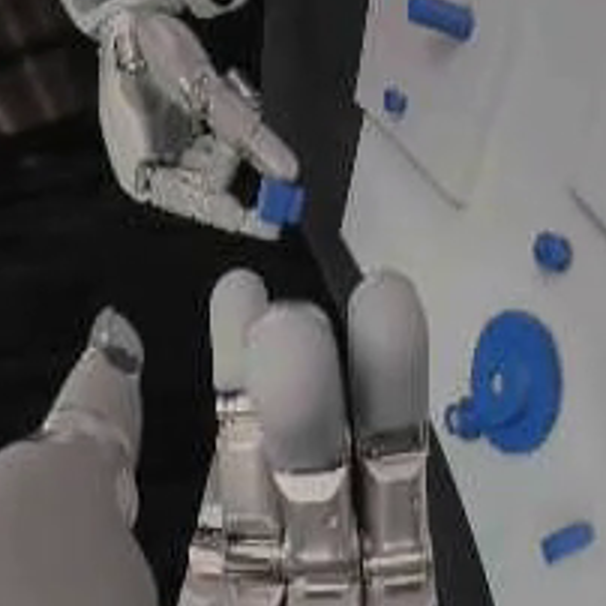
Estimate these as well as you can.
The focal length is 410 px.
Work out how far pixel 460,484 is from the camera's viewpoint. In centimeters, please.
Roughly 25.8 centimeters

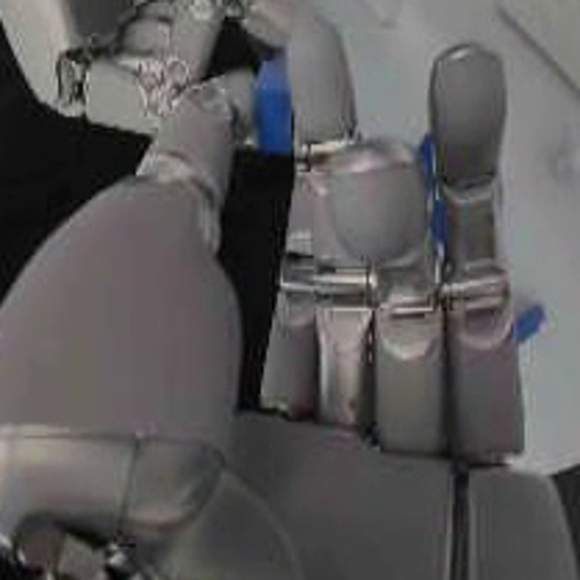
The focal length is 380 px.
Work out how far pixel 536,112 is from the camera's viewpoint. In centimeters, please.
Roughly 15.7 centimeters

